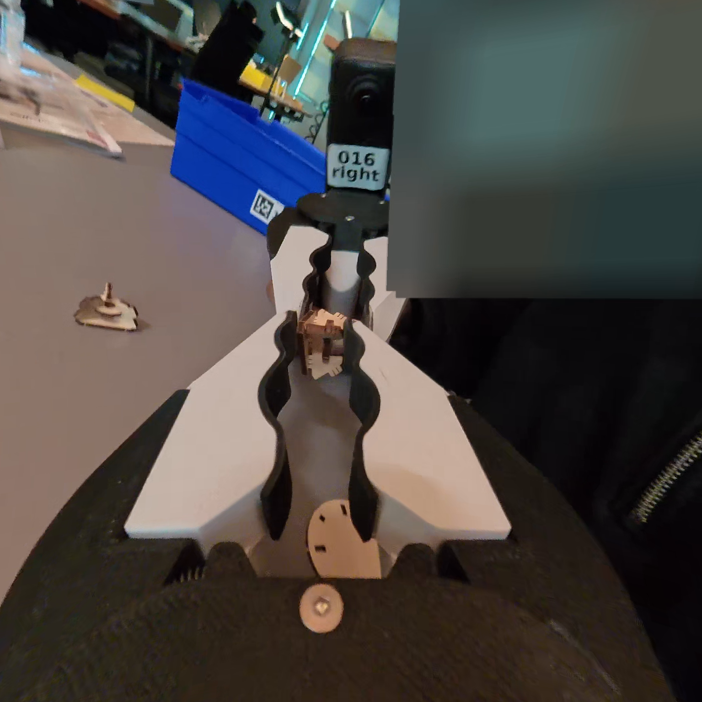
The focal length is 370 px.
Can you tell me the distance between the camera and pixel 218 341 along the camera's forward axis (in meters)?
0.26

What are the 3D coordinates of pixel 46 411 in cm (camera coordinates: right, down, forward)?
(-13.5, 2.7, 15.4)

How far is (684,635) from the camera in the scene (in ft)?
0.56

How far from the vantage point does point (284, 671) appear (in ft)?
0.14

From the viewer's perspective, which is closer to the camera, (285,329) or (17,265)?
(285,329)

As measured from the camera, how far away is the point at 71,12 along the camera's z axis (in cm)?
175.3

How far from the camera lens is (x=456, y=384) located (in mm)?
388

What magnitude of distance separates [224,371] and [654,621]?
237 millimetres

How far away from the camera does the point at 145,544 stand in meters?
0.06

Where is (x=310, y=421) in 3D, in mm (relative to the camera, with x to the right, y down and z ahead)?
(-28, 48, 247)

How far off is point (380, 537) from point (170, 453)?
0.05 m

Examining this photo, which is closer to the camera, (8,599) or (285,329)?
(8,599)

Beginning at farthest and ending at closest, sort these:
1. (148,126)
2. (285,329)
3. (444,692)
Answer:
(148,126) → (285,329) → (444,692)

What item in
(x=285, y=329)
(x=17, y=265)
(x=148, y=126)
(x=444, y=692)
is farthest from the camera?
(x=148, y=126)

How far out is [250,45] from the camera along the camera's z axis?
204.3 centimetres

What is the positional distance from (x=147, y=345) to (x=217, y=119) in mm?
320

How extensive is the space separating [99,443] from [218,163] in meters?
0.39

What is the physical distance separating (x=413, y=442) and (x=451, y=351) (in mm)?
309

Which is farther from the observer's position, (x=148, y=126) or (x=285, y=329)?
(x=148, y=126)

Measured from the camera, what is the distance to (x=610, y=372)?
0.809ft

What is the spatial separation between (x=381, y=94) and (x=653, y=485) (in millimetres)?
256

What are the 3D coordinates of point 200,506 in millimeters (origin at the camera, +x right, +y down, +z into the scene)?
(-28, 29, 65)

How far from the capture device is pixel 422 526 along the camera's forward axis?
6.5 centimetres
